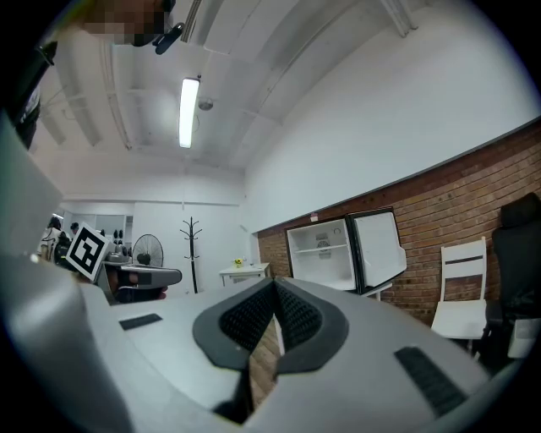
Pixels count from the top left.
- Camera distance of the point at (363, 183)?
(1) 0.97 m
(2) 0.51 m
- (1)
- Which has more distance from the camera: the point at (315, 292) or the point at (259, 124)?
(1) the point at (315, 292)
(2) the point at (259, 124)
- (2)
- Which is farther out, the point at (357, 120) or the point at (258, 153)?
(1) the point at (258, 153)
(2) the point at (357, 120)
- (1)
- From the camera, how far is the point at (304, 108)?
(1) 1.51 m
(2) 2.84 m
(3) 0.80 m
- (1)
